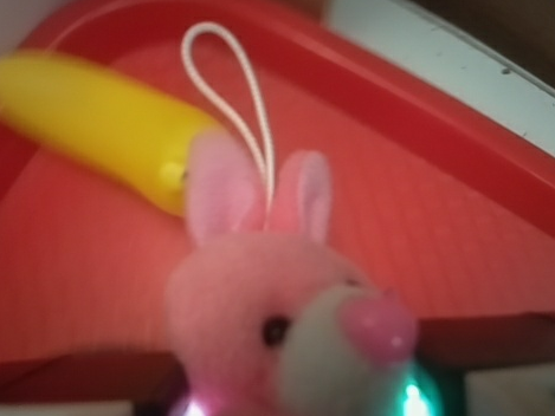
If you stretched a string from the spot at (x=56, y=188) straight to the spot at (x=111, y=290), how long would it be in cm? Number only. 3.9
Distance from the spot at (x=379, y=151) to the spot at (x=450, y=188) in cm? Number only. 2.8
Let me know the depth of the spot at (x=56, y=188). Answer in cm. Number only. 12.7
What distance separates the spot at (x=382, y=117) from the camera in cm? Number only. 13.5
